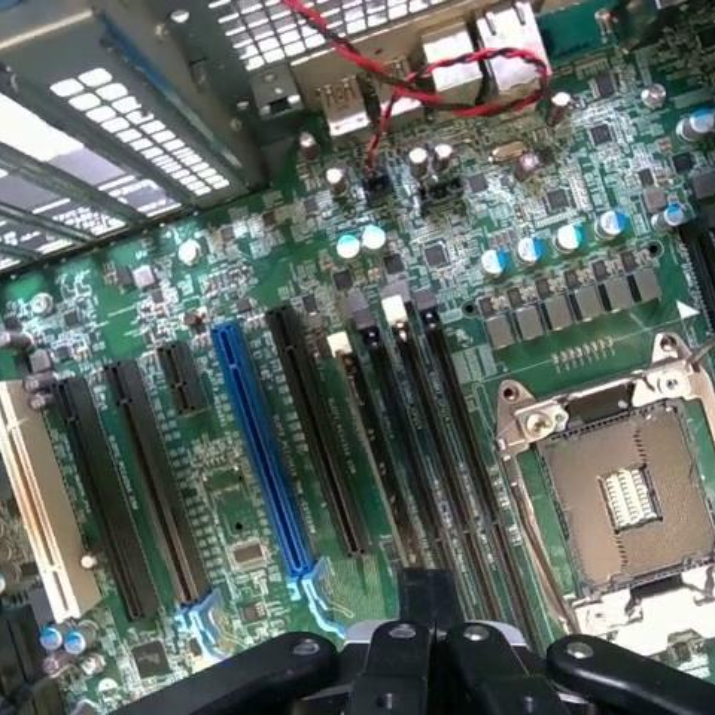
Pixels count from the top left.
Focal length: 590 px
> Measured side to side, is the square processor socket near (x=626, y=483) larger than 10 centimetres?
no
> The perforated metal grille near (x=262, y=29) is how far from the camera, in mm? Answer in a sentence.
Seen from the camera, the perforated metal grille near (x=262, y=29) lies at a depth of 153 millimetres.
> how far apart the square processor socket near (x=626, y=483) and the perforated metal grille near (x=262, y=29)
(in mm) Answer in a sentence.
The actual distance between the square processor socket near (x=626, y=483) and the perforated metal grille near (x=262, y=29) is close to 182 millimetres.
